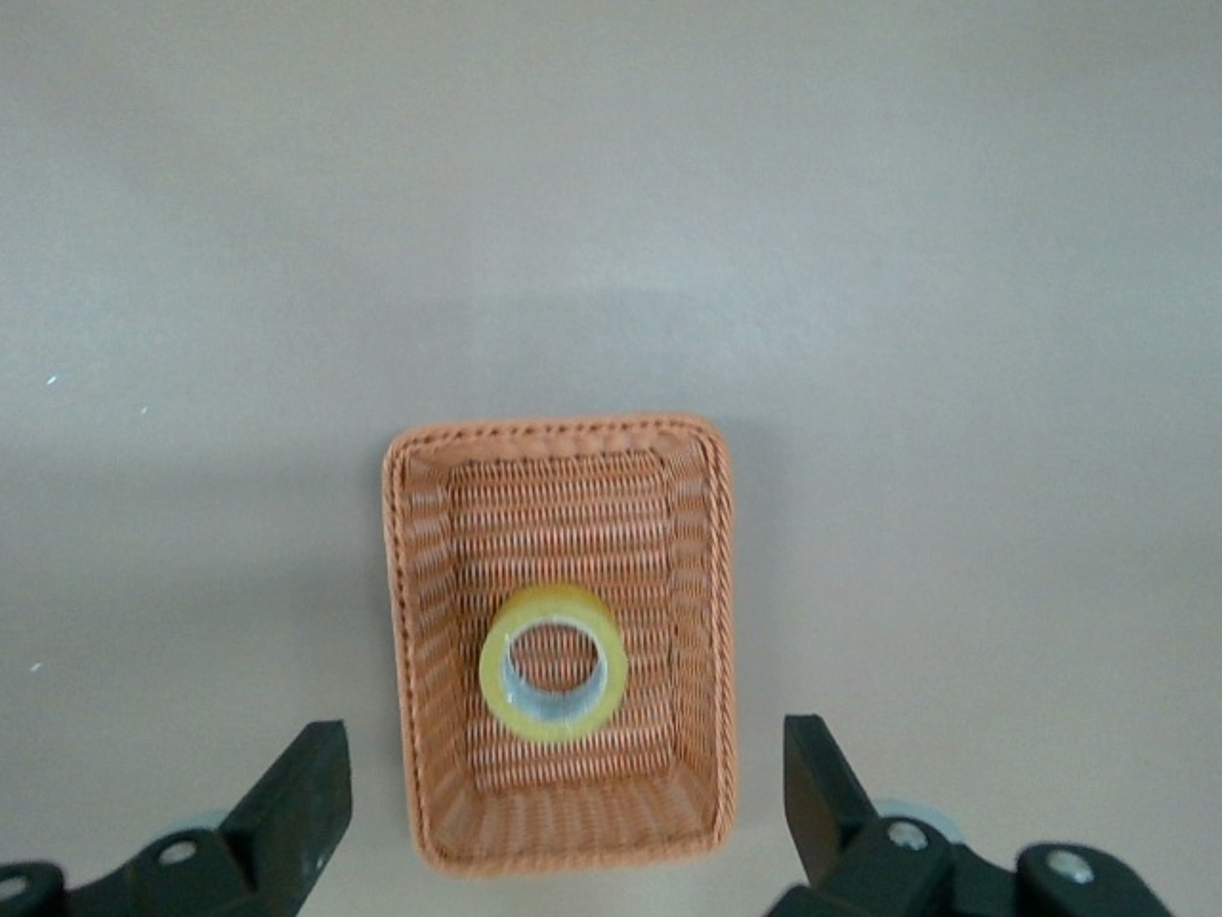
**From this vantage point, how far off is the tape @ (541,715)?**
56.9 centimeters

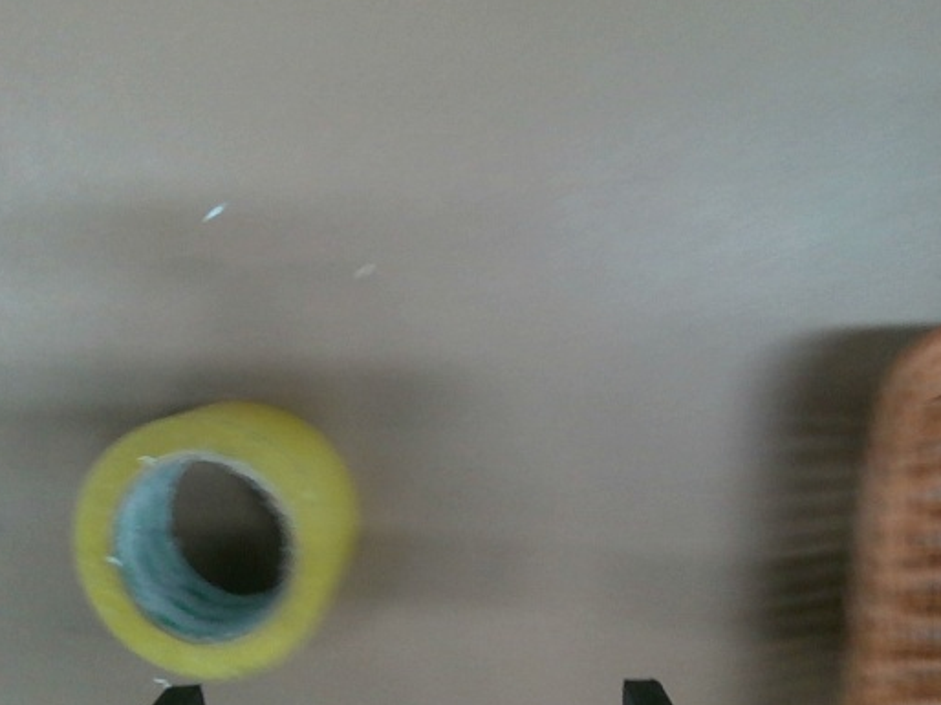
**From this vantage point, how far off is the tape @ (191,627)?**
29.6 centimeters

